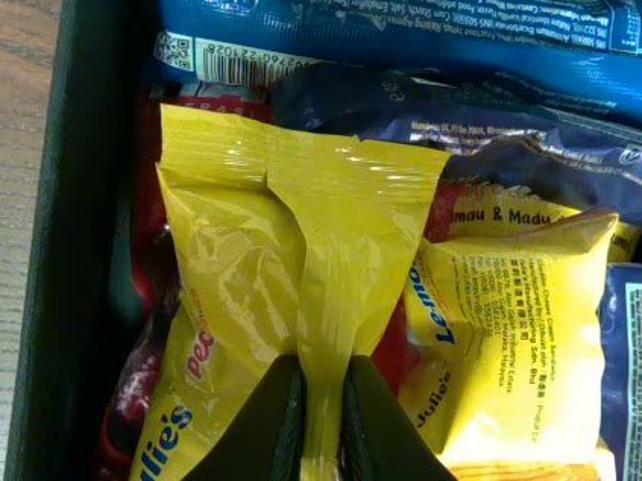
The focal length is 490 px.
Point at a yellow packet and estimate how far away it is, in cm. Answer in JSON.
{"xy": [503, 293], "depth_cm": 11.0}
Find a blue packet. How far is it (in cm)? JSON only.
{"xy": [276, 3], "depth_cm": 11.7}
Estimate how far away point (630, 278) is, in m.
0.144
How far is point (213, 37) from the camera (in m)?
0.120
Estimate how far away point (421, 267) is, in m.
0.118
